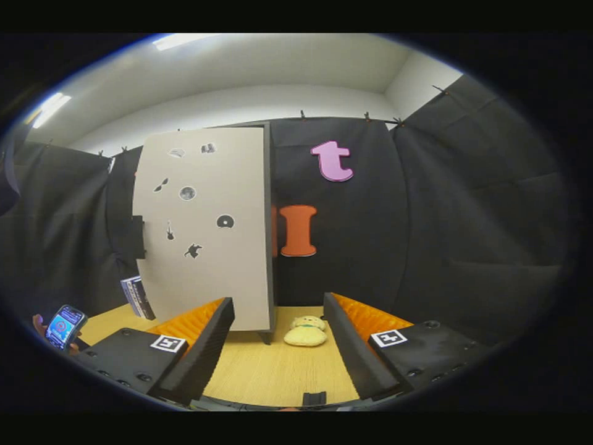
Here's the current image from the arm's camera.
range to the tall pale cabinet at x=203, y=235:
436 millimeters
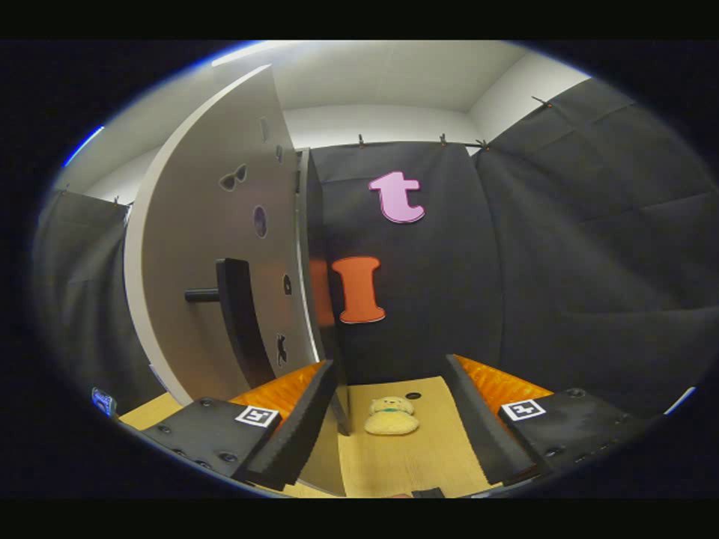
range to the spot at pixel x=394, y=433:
551 millimeters
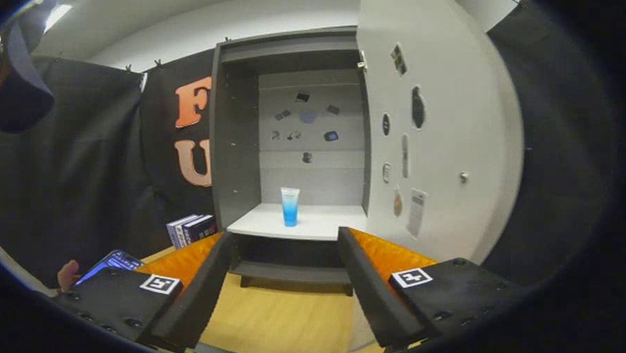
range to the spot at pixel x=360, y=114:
856 millimeters
